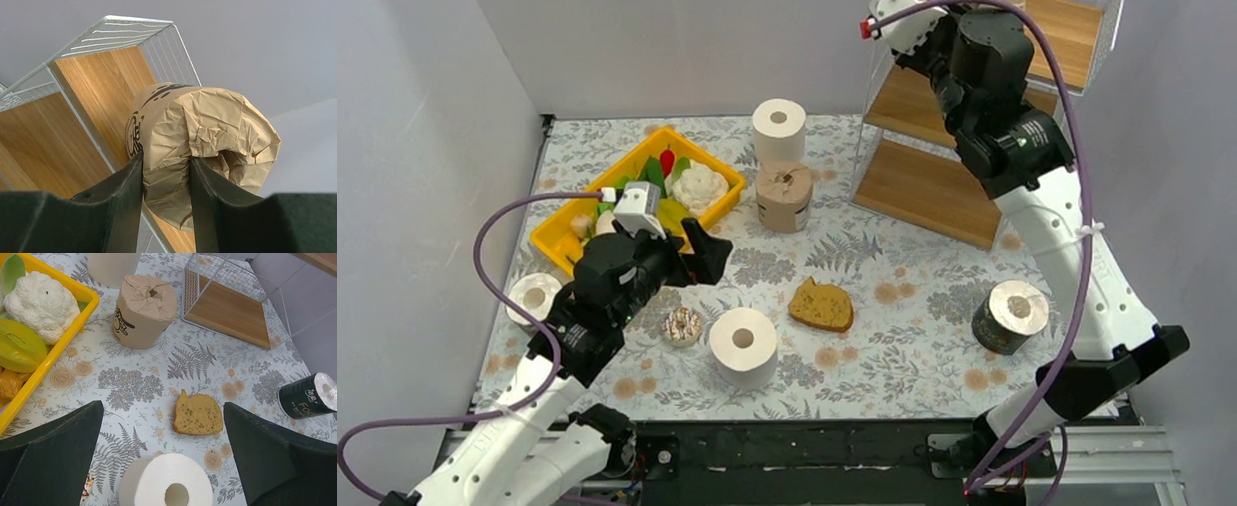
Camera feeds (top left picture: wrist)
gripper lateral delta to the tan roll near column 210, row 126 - 1.1 inches right
